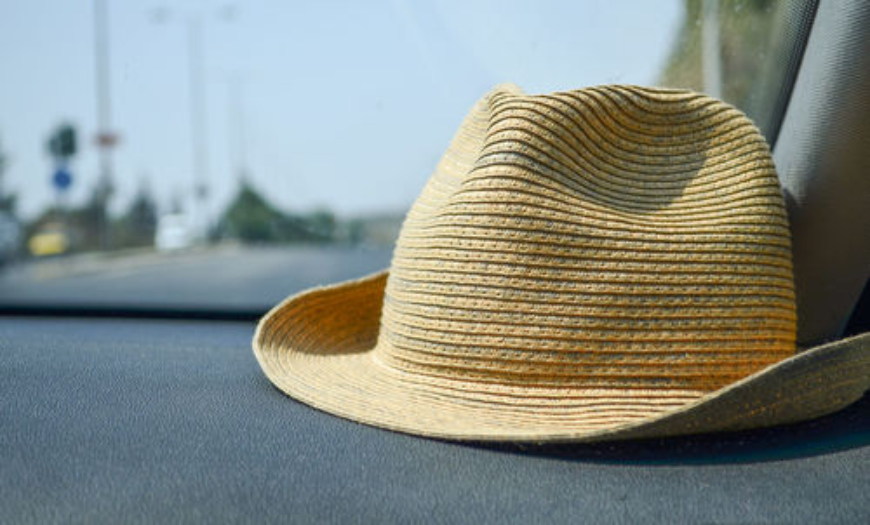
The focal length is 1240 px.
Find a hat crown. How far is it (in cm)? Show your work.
Position in the image: (595, 247)
Edge pixels: (390, 268), (787, 226)
Size in the image = √((787 − 390)² + (268 − 226)²) = 399 px
Physical size ≈ 18.0 cm
Depth = focal length × physical size / size in the image = 1240 × 18.0 / 399 = 55.9 cm
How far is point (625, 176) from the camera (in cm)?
57.8
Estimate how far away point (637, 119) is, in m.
0.578
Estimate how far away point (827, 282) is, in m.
0.597
